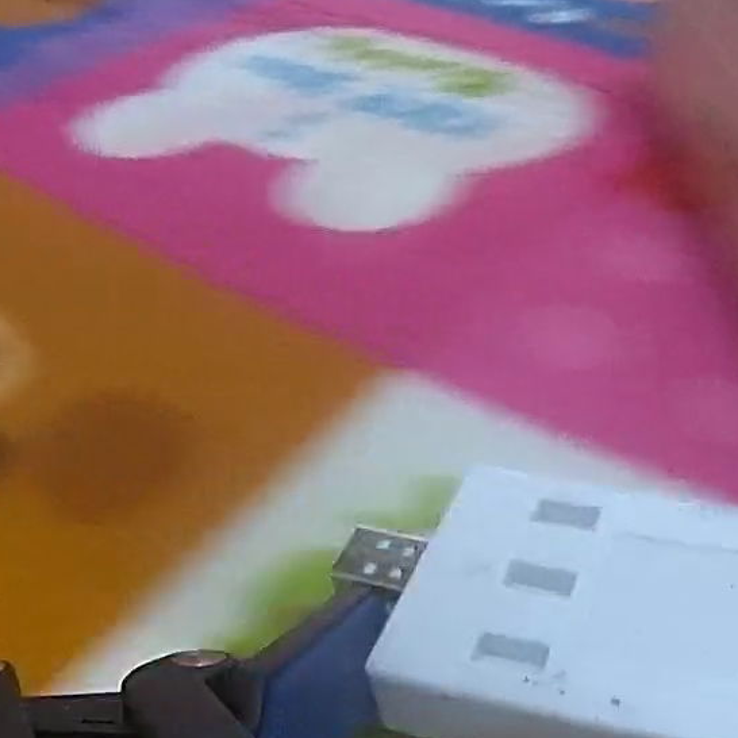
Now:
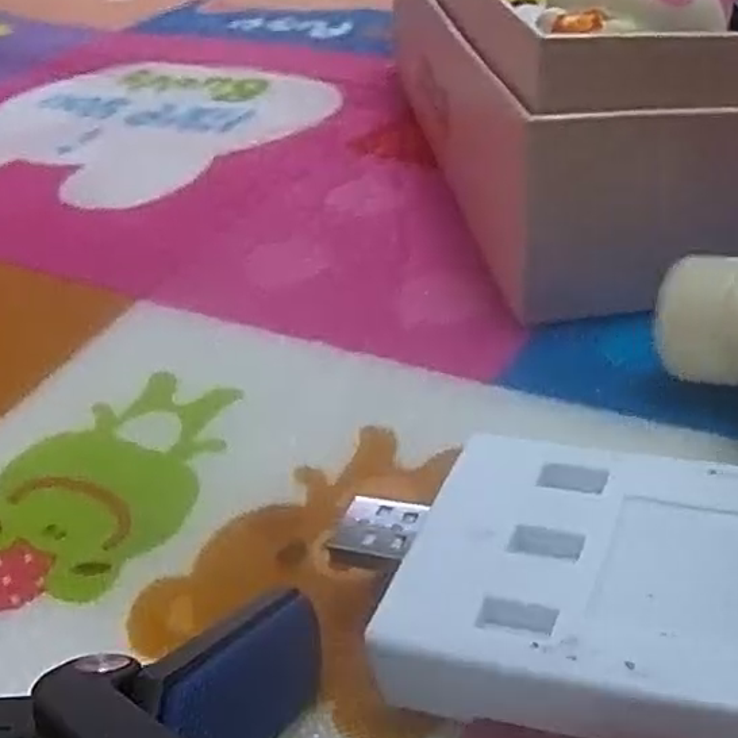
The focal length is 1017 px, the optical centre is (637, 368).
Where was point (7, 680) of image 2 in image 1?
out of view
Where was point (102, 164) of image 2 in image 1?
[320, 161]
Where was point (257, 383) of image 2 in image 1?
hidden
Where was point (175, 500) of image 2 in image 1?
hidden
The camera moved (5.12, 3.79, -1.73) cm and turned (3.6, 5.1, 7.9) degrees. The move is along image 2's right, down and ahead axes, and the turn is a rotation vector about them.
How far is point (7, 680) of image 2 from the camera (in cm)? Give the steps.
Match in image 1: out of view, so can't triangulate
Depth by eye ≈ 13.0 cm
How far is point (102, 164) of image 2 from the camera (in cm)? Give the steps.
Match in image 1: (320, 161)
Lens distortion: too large to triangulate
Depth by eye ≈ 28.8 cm
